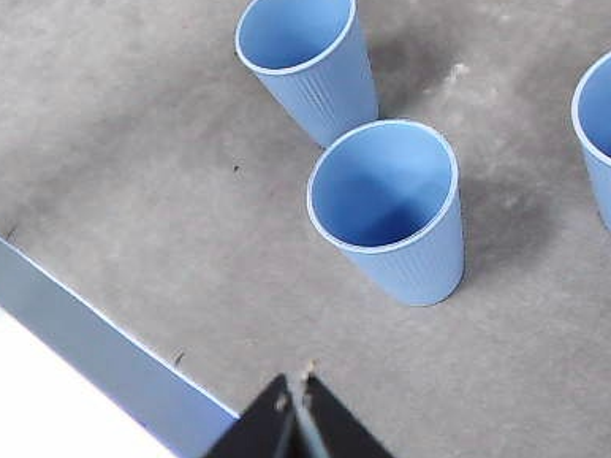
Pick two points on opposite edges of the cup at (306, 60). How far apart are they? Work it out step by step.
Real size ~ 7.1 cm
Endpoints: (264, 83), (362, 31)
Apparent size = sqrt((362 - 264)**2 + (83 - 31)**2) = 111 px
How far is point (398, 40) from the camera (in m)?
0.563
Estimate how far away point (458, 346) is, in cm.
43.8
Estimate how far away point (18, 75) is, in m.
0.716
